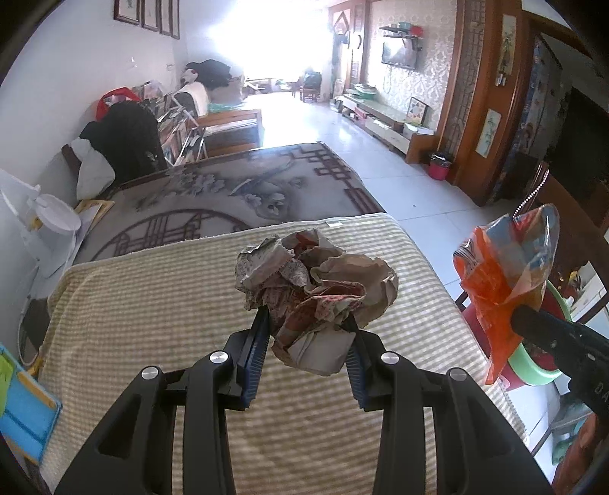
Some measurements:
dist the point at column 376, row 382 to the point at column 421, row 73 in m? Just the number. 3.149
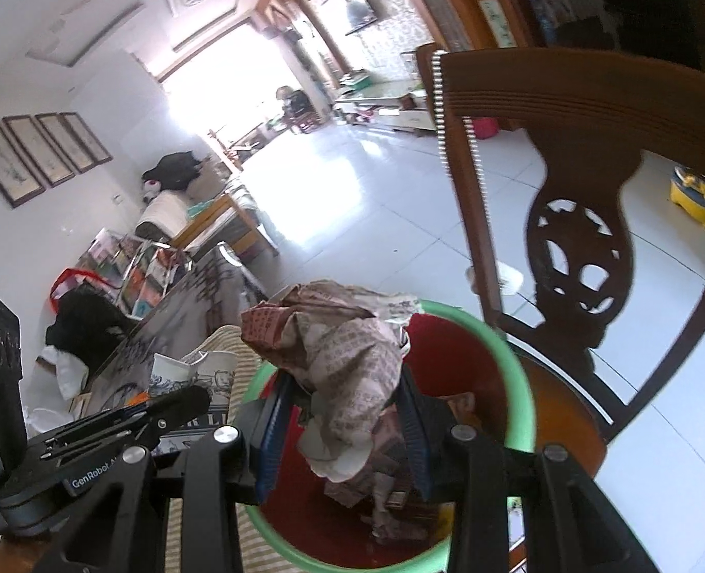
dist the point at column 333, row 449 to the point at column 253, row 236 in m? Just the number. 2.230
